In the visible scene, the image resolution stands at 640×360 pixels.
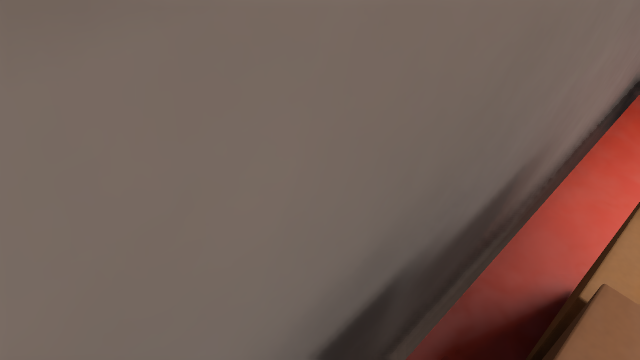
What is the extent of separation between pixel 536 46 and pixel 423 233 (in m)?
0.145

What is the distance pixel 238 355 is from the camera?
0.257 meters

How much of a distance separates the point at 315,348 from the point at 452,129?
15.8 cm

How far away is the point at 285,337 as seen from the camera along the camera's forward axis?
29.3cm

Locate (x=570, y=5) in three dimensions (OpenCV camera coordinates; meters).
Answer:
(0.163, -0.114, 0.363)

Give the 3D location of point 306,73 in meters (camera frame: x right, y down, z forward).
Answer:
(-0.004, -0.033, 0.173)

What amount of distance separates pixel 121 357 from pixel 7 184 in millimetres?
89

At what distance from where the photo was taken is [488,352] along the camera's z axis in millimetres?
538

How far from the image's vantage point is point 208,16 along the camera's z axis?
0.424 feet

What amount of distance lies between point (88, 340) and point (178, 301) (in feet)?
0.110

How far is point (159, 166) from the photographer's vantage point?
5.69 inches

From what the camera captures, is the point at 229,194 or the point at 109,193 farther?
the point at 229,194

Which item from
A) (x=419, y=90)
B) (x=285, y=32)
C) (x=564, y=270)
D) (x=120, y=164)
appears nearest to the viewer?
(x=120, y=164)

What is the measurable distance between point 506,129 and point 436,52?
0.198 m

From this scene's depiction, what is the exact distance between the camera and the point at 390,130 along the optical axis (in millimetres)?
248

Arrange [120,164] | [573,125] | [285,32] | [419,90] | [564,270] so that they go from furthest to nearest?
[573,125] > [564,270] > [419,90] > [285,32] > [120,164]

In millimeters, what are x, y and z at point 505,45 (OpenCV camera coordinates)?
(102, -74, 306)

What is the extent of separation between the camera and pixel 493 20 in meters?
0.271

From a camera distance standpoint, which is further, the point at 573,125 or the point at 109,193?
the point at 573,125

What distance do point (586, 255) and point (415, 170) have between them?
42.8cm

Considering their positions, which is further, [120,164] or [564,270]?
[564,270]

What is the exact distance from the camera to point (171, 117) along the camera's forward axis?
138mm

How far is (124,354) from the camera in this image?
0.596 feet
